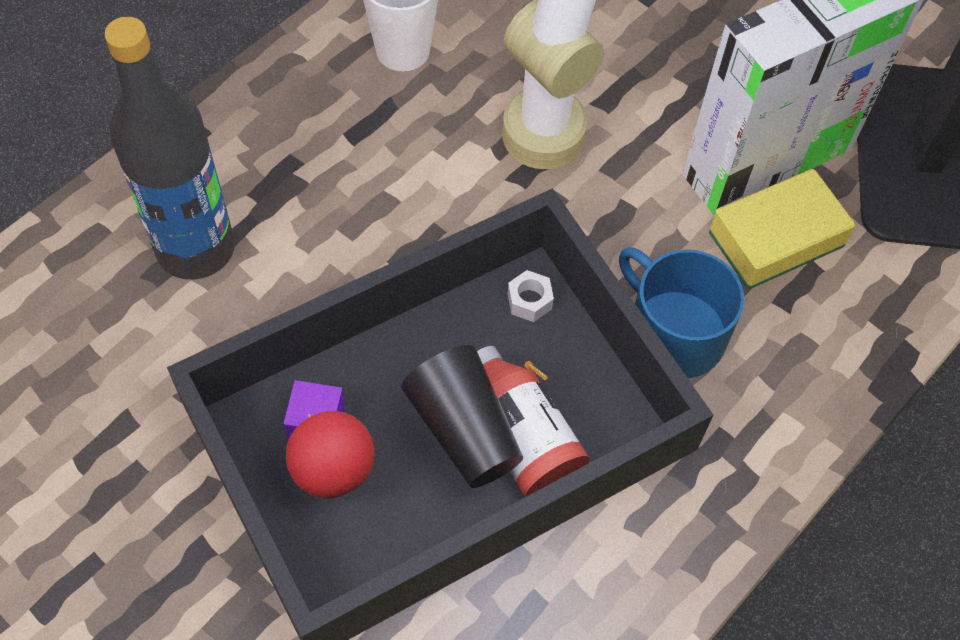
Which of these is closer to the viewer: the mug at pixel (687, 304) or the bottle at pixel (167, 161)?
bottle
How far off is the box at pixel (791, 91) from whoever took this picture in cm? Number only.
110
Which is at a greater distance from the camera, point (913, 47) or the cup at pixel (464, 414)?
point (913, 47)
